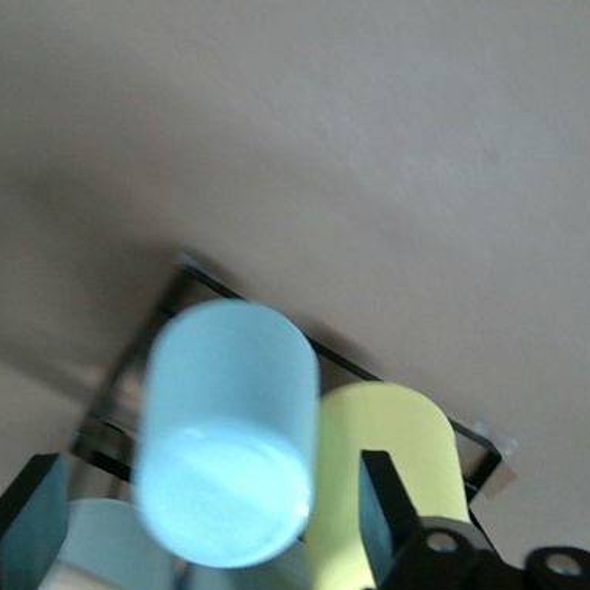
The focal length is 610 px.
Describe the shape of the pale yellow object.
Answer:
It is roughly cylindrical with rounded edges at its closed end.
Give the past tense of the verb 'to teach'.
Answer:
Taught
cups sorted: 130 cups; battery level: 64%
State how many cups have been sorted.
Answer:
130 cups
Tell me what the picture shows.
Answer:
A close-up from a gripper shows light blue and pale yellow cups on a black wire rack against a plain greyish surface.
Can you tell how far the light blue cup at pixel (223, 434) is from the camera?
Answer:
approximately 19.3 cm
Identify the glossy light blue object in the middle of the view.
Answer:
It looks like a light blue plastic cup.
